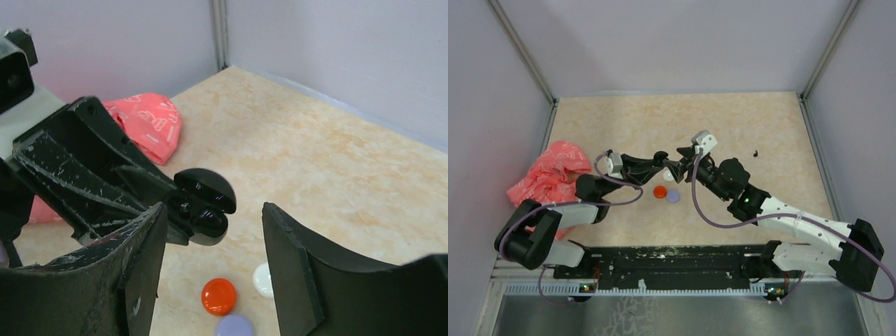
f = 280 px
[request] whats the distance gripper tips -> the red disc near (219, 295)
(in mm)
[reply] Around 267 millimetres, I'd say.
